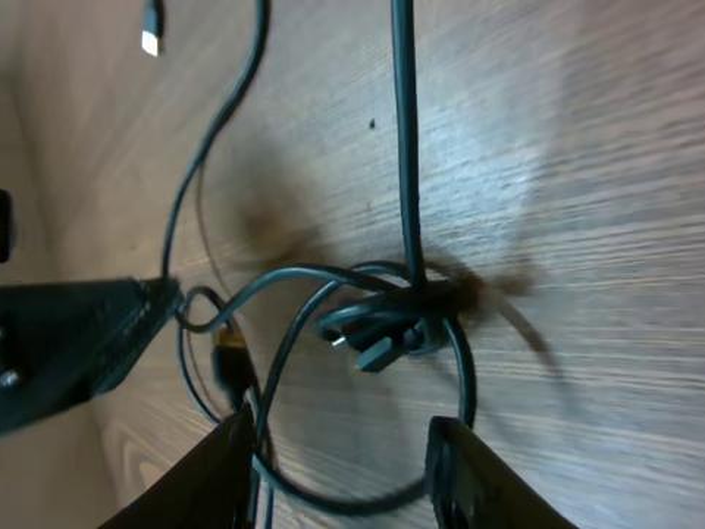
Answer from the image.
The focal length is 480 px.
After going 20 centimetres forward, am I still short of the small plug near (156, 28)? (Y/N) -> Y
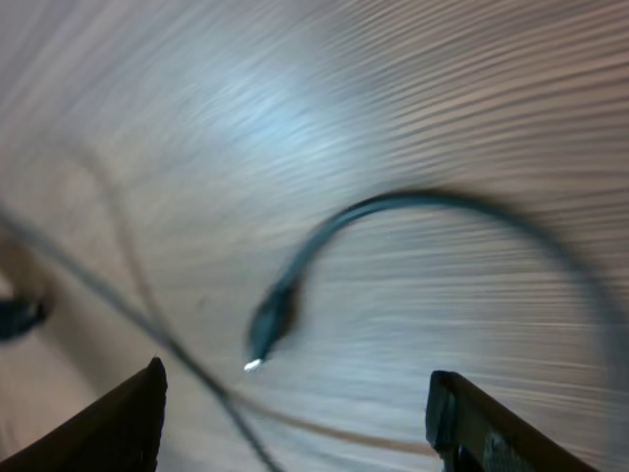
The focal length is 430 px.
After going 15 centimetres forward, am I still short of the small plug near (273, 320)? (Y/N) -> N
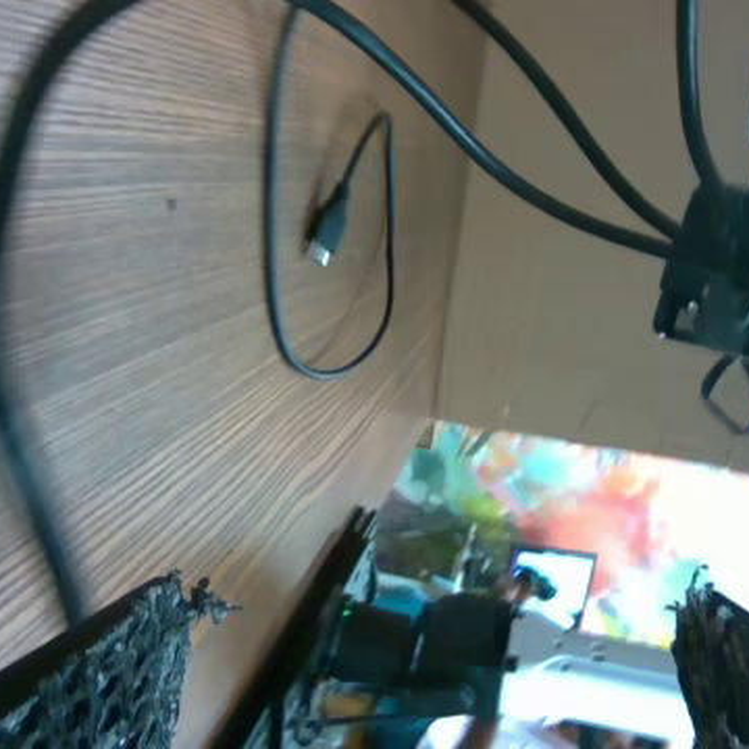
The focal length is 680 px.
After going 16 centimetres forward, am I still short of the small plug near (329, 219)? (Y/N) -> Y
